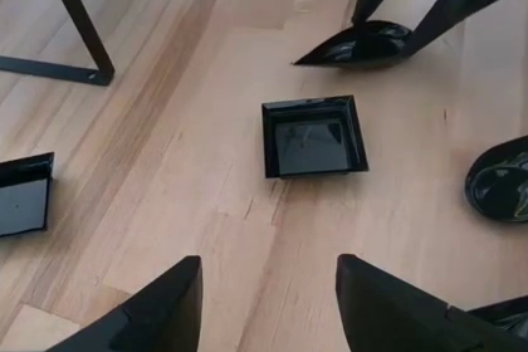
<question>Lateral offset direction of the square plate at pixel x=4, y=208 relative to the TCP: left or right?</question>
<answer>Left</answer>
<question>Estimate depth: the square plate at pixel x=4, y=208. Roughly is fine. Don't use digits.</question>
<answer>Twenty-eight centimetres</answer>
